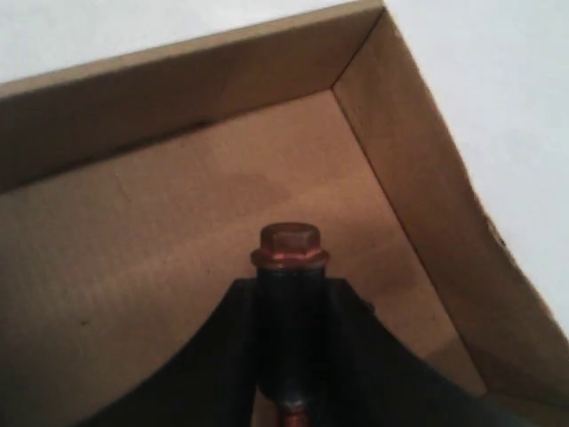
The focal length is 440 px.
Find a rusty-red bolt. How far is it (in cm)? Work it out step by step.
Pixel: (289, 244)
Opposite edges: (290, 222), (290, 269)
Apparent size = 269 - 222 = 47 px
Real size ≈ 1.2 cm
Distance = focal length × real size / apparent size = 440 × 1.2 / 47 = 11.2 cm
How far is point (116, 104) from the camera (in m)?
0.119
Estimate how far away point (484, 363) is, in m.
0.156
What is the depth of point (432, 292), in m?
0.164
